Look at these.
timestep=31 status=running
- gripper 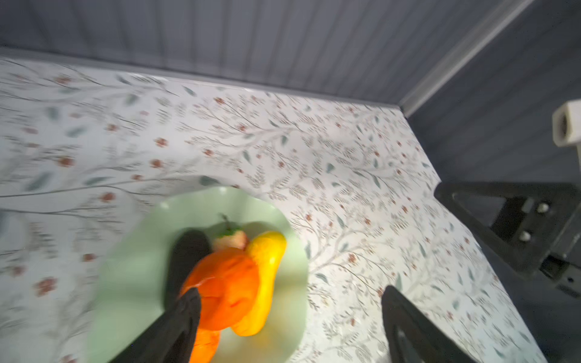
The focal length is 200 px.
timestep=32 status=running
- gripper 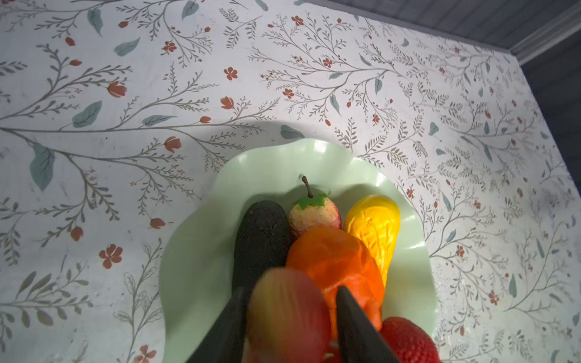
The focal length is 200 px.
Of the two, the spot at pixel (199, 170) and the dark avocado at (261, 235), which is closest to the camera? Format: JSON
{"answer": "dark avocado at (261, 235)"}
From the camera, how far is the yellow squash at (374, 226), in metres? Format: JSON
{"answer_m": 0.173}
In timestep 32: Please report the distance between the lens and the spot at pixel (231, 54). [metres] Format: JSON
{"answer_m": 0.257}
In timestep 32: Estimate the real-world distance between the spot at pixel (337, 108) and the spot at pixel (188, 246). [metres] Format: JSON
{"answer_m": 0.247}
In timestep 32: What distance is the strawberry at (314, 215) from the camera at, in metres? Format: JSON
{"answer_m": 0.179}
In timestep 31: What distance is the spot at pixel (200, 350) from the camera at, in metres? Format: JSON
{"answer_m": 0.213}
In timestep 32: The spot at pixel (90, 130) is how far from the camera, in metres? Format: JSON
{"answer_m": 0.189}
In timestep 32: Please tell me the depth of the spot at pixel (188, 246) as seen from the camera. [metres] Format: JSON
{"answer_m": 0.138}
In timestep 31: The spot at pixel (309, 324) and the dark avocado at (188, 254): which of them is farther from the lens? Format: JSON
{"answer": "spot at pixel (309, 324)"}
